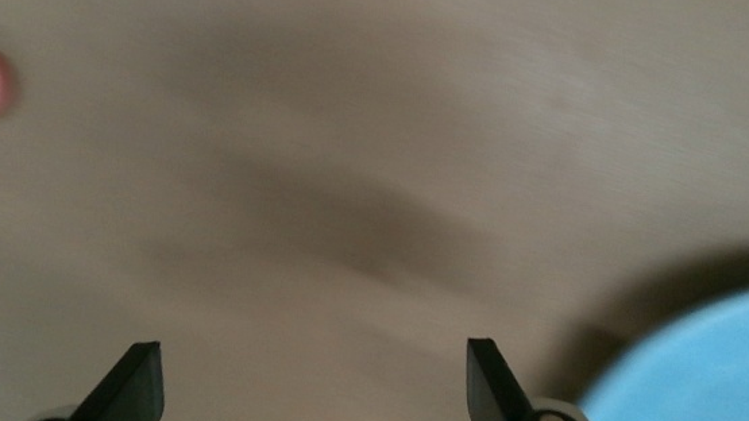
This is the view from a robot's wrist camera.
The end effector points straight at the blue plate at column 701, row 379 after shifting 14.0cm to the right and 2.4cm down.
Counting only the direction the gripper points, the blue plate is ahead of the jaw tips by 2.2cm.
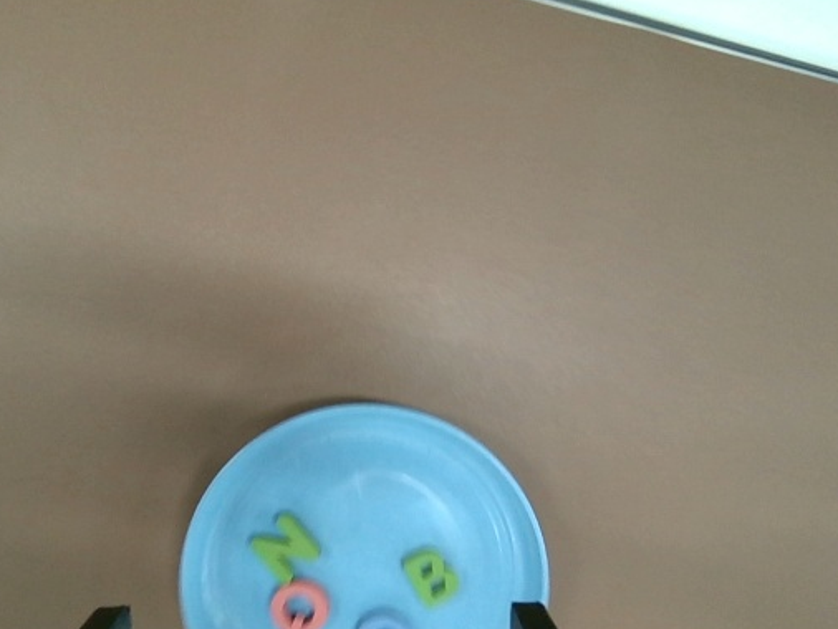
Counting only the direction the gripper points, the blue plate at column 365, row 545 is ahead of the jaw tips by 19.4cm.
